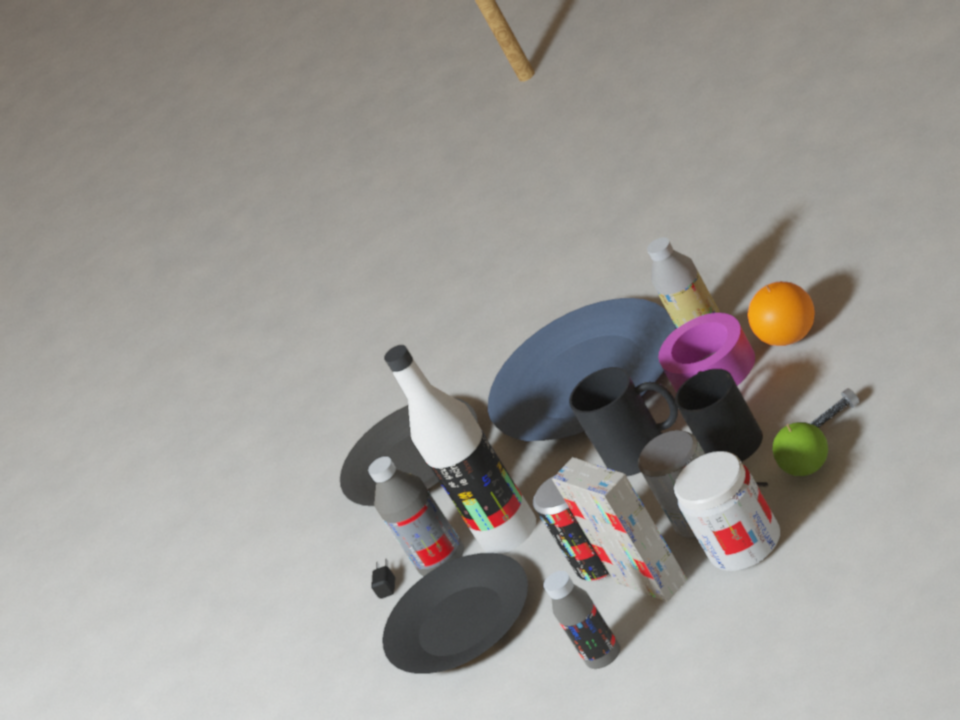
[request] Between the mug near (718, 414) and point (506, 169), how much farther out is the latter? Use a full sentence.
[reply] Seen from the camera, point (506, 169) lies further off than the mug near (718, 414) by about 83 cm.
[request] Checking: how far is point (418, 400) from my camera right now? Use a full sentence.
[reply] In this image, the depth of point (418, 400) is roughly 290 cm.
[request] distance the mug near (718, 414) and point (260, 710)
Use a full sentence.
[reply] The distance separating the mug near (718, 414) and point (260, 710) is roughly 66 cm.
